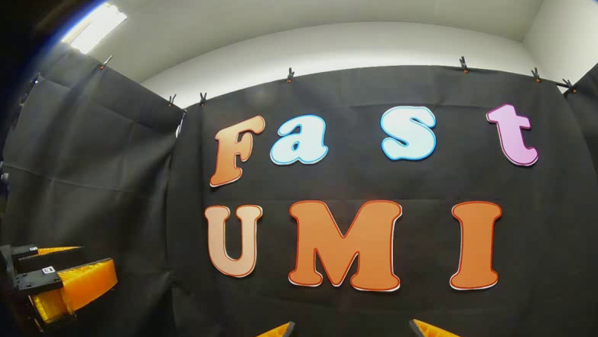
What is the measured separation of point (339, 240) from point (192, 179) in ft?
2.741

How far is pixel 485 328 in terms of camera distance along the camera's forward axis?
1.431ft

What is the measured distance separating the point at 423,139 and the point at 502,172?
0.318 meters

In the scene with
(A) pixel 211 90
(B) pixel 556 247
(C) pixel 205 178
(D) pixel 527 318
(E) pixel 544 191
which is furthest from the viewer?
(A) pixel 211 90

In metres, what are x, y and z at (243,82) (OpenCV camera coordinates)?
(-0.352, -0.595, 1.376)

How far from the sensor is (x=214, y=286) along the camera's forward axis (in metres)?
0.937

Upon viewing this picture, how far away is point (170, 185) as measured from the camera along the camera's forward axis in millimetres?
1227

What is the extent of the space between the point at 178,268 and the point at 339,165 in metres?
0.961

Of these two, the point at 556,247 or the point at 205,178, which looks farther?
the point at 205,178

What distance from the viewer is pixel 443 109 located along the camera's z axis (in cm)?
79.9

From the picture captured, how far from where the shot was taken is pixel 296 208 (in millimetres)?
837

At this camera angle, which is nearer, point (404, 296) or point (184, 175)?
point (404, 296)

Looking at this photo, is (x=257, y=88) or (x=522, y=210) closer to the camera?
(x=522, y=210)

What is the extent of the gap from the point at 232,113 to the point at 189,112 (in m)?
0.421

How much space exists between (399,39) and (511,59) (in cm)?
69.9

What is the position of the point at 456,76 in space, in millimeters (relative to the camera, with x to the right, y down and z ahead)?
(644, -503, 847)

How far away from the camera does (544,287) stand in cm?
39.6

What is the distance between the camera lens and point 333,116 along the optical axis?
954 millimetres

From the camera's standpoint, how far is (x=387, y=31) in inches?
49.56

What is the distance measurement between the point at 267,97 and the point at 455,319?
1301mm

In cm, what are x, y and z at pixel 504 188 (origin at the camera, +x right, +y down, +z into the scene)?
(67.5, 3.8, 60.5)

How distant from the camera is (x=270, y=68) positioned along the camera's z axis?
53.12 inches

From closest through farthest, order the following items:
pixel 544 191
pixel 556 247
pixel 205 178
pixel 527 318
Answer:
pixel 527 318 < pixel 556 247 < pixel 544 191 < pixel 205 178
